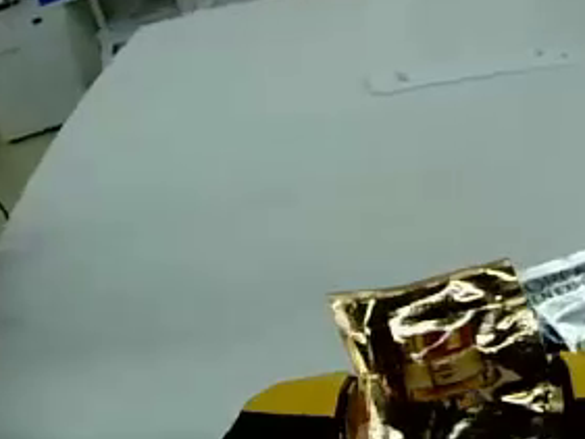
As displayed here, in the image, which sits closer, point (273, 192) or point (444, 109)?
point (273, 192)

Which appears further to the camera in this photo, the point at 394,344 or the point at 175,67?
the point at 175,67

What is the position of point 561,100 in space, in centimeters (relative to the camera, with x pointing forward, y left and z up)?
(39.4, -28.3, 12.5)

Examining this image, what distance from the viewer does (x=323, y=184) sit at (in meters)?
0.370

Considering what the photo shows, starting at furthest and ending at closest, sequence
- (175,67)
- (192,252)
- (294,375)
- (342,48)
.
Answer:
(175,67), (342,48), (192,252), (294,375)

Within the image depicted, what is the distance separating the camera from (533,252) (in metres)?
0.263

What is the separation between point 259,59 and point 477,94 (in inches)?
13.11

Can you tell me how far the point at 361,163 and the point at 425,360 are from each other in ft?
0.912

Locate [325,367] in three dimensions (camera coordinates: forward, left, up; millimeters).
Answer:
(244, -15, -84)

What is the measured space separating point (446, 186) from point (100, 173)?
36.8 cm

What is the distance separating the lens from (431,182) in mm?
341

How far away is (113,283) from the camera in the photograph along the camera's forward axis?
1.090 feet

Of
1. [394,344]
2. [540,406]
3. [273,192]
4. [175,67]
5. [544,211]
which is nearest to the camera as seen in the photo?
[540,406]

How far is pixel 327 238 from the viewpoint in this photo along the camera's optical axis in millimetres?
321

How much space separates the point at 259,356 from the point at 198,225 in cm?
14.0

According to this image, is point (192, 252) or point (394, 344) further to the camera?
point (192, 252)

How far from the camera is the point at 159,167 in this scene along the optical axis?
1.461 feet

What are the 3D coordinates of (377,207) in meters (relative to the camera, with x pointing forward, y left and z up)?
(0.334, -0.065, 0.010)

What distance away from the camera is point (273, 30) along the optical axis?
2.380 feet

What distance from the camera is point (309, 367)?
9.72 inches

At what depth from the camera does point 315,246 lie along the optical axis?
31.8cm

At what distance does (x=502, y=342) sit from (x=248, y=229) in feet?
0.830

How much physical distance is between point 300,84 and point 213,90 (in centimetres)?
12.4
